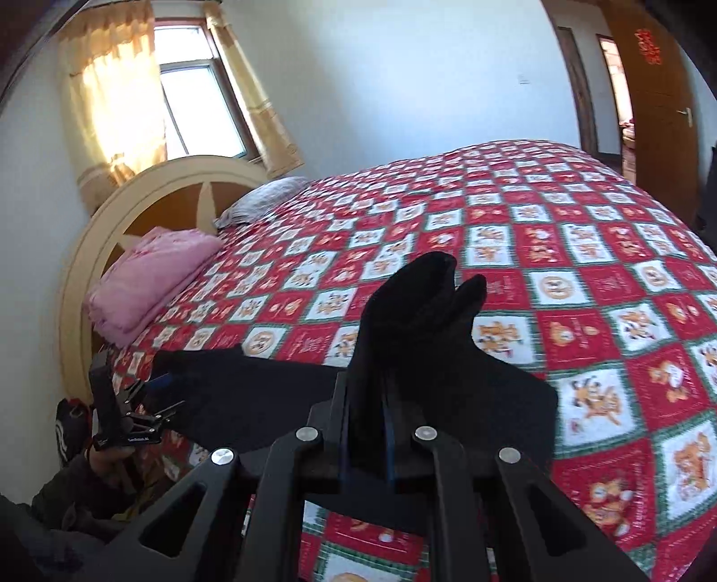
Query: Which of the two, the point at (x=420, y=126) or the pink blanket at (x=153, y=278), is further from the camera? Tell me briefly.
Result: The point at (x=420, y=126), by depth.
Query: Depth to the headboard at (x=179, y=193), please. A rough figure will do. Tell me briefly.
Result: Around 115 cm.
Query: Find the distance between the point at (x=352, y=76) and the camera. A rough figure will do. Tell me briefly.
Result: Its depth is about 171 cm.
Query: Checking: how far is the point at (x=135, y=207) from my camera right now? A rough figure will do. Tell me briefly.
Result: It's 92 cm away.
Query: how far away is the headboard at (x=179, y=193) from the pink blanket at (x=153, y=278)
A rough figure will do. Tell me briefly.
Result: roughly 72 cm
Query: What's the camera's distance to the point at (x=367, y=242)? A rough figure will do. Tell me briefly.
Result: I'd estimate 62 cm.
